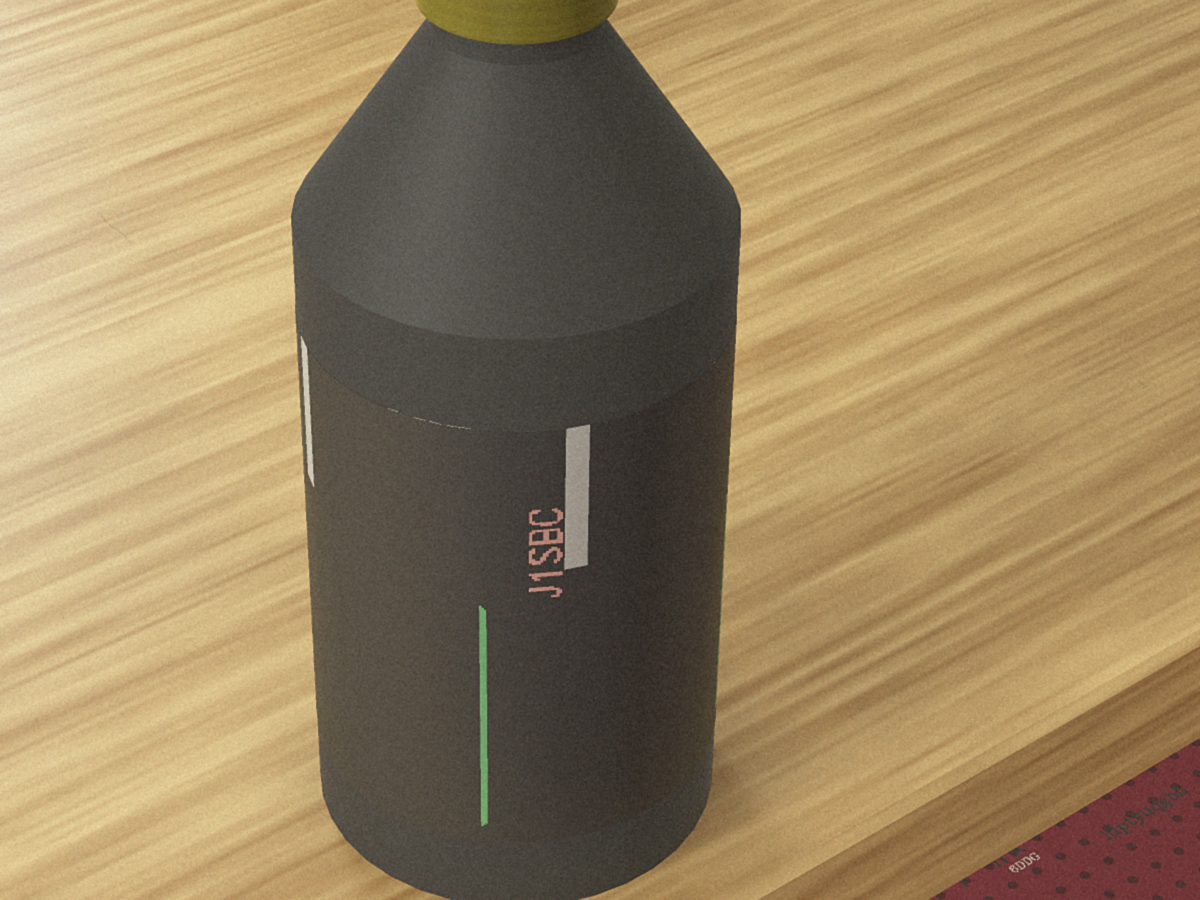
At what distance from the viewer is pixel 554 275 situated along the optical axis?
432mm

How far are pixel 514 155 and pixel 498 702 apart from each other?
0.306 ft

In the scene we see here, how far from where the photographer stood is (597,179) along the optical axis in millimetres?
434

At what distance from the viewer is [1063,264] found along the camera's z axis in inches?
26.12

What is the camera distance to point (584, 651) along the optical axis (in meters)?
0.470

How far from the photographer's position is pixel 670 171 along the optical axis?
44.4cm

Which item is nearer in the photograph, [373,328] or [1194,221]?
[373,328]

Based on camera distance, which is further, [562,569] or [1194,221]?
[1194,221]

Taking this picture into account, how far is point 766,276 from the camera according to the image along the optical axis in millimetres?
657

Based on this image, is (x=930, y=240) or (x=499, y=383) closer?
(x=499, y=383)

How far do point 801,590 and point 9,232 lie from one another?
21.0 centimetres

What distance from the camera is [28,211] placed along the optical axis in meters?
0.674

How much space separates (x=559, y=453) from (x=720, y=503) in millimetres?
44

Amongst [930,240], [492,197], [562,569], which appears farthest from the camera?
[930,240]

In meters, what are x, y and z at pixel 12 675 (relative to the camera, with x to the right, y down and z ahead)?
(-0.108, 0.041, 0.547)

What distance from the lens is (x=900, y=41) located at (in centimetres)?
74.4

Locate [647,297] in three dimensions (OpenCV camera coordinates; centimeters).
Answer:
(0.7, -2.2, 43.8)

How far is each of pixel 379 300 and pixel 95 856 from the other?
0.128 m

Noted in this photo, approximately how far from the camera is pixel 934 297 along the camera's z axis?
652 mm

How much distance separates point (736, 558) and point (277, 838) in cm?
11.4

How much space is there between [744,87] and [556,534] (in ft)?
0.954

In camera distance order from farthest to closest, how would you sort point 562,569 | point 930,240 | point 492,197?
1. point 930,240
2. point 562,569
3. point 492,197

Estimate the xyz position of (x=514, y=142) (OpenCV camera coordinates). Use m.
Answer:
(-0.012, -0.044, 0.431)
